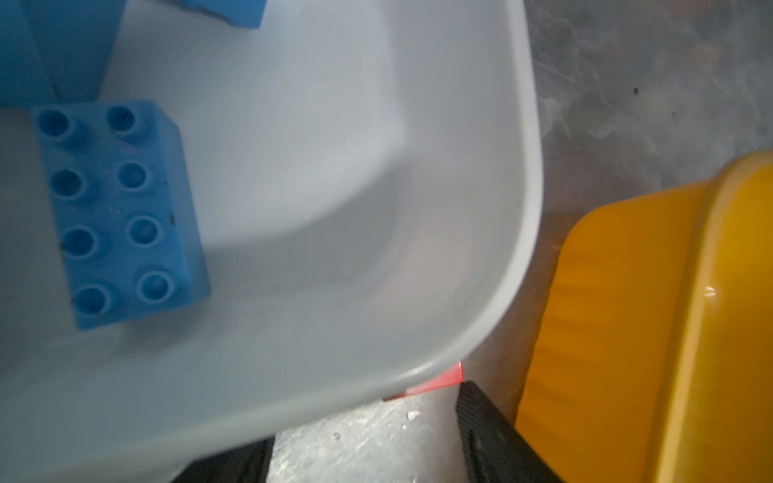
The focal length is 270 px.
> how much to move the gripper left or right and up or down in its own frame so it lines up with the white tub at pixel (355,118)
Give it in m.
0.006 meters to the left / 0.080 meters up
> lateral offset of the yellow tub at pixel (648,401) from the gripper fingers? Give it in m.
0.091 meters to the right
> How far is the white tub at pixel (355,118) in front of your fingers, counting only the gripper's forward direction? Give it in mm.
About 74 millimeters
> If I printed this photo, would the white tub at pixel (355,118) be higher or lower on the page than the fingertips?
Higher
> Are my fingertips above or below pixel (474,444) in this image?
Above
